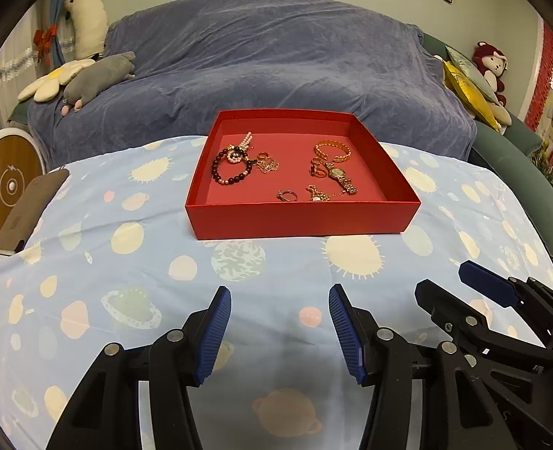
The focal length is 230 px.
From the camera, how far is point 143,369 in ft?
0.198

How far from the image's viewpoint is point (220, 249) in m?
0.223

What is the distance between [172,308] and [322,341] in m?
0.134

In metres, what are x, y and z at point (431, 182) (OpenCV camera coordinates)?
(0.279, -0.081, 0.337)

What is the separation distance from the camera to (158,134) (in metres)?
0.728

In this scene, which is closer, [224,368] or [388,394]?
[388,394]

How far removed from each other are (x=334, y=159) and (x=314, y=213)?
162mm

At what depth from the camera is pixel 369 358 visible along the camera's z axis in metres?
0.065

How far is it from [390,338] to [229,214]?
0.551ft

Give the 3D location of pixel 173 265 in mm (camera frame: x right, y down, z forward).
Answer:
(-102, 39, 207)

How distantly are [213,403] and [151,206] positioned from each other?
233mm

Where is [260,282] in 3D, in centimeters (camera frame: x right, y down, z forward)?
(-1.5, 5.2, 20.2)

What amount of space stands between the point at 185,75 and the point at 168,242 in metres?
0.918

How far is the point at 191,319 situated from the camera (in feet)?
0.288

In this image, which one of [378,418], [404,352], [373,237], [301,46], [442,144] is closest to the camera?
[378,418]

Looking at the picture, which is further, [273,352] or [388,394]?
[273,352]

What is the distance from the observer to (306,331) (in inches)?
6.83

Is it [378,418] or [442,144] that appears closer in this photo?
[378,418]

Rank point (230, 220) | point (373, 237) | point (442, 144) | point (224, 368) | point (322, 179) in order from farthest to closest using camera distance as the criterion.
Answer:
point (442, 144) > point (322, 179) > point (373, 237) > point (230, 220) > point (224, 368)

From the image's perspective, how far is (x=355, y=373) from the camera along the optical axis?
6.6 centimetres

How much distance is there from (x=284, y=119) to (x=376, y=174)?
0.185 m

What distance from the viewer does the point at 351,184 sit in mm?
303

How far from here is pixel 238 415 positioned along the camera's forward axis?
0.123 meters
